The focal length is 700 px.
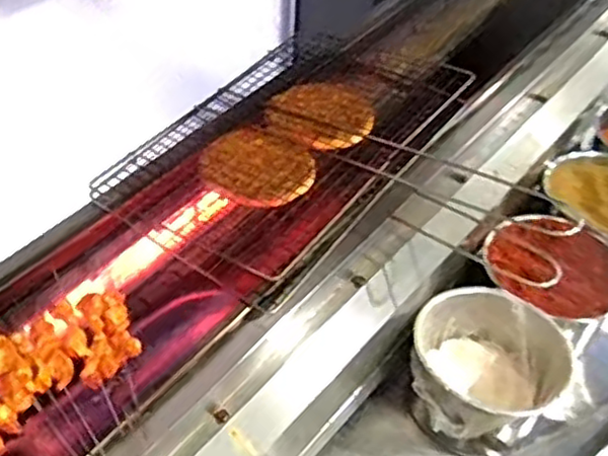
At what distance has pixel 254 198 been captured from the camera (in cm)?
68.7

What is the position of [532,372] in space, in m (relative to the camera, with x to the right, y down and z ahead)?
(0.243, 0.156, 0.818)

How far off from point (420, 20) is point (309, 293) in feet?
1.84

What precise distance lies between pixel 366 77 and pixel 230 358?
43.3 cm

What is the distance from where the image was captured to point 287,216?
68.8 centimetres

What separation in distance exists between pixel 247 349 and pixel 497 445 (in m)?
0.32

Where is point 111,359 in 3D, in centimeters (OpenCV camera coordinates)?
(-16.3, 11.1, 57.6)

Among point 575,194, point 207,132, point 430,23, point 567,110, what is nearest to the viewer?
point 207,132

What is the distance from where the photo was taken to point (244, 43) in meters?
1.21

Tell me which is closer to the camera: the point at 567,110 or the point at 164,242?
the point at 164,242

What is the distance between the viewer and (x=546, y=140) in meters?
1.53

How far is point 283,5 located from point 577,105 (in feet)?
2.32

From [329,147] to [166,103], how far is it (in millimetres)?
586

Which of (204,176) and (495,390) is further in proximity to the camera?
(495,390)

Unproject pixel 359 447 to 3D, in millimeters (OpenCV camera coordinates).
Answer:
(56, 239, 792)

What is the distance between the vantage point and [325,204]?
0.69m

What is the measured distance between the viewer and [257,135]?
0.76 metres

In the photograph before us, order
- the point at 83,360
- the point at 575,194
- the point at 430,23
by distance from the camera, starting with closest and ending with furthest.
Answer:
the point at 83,360
the point at 575,194
the point at 430,23

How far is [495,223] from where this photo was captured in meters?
0.85

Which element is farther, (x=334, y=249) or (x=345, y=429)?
(x=345, y=429)

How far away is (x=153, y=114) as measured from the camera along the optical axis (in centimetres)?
122.6

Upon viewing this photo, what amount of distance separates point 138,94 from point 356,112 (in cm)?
60.5

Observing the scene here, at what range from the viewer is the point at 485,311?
825 millimetres
